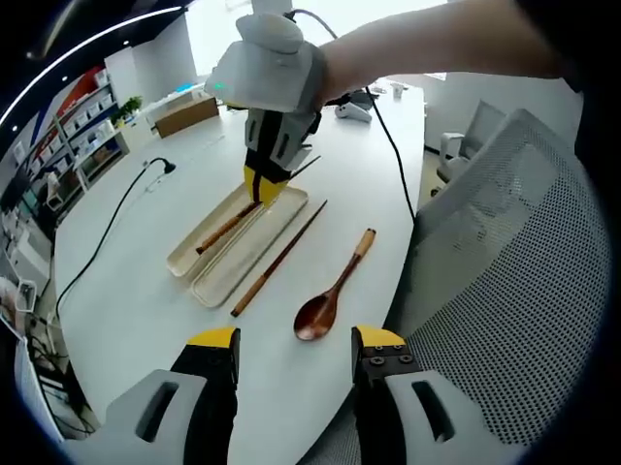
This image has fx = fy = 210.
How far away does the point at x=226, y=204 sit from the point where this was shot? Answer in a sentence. Seen from the camera, the point at x=226, y=204 lies at a depth of 32.9 centimeters.
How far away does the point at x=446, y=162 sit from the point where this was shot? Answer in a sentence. Seen from the camera, the point at x=446, y=162 lies at a depth of 112.5 centimeters.
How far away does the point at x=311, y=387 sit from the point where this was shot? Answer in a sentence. Seen from the camera, the point at x=311, y=387 lies at a depth of 17.4 centimeters.
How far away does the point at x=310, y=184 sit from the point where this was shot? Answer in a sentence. Seen from the camera, the point at x=310, y=184 lies at a depth of 37.9 centimeters.
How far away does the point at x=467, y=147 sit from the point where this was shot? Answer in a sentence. Seen from the camera, the point at x=467, y=147 lies at a depth of 107.6 centimeters.
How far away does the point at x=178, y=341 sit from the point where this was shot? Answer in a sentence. Seen from the camera, the point at x=178, y=341 lies at a depth of 20.4 centimeters.
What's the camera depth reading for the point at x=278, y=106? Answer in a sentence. The point at x=278, y=106 sits 12.2 centimeters from the camera.
